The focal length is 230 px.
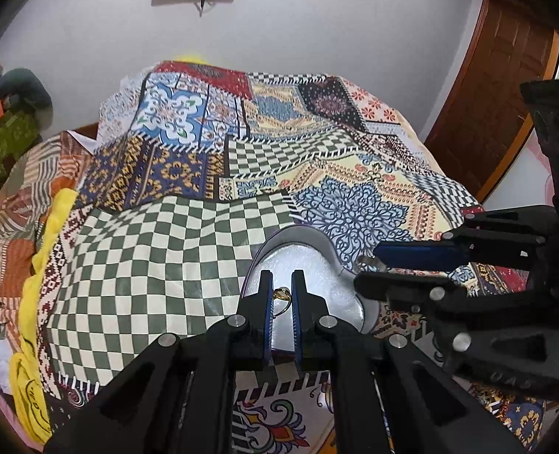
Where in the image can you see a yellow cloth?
[44, 263]

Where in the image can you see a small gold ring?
[282, 295]

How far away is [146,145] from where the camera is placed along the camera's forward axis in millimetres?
262

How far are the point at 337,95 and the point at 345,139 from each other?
32.8cm

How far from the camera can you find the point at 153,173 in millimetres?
264

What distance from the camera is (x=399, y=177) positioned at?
0.26 metres

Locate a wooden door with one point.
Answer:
(497, 83)

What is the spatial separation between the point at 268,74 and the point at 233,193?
0.51 m

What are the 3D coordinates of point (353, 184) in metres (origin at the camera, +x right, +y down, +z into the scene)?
(0.089, -0.051, 0.259)

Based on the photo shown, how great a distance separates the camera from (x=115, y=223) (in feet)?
0.62

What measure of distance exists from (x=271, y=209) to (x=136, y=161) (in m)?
0.19

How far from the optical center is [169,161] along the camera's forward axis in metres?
0.28

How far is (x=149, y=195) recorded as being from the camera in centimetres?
23.1

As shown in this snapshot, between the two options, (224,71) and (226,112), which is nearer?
(226,112)

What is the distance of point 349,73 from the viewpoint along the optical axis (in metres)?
1.18

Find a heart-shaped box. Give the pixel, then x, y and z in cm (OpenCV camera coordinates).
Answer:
(331, 256), at (4.0, 2.3, 17.1)

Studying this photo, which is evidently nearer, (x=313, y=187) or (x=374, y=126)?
(x=313, y=187)

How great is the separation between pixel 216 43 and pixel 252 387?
4.310ft

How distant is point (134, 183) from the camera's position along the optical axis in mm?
242

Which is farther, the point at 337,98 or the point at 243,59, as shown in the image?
the point at 243,59

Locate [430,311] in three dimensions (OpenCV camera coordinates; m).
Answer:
(0.063, 0.036, 0.074)

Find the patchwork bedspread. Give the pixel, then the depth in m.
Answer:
(246,149), 0.348 m
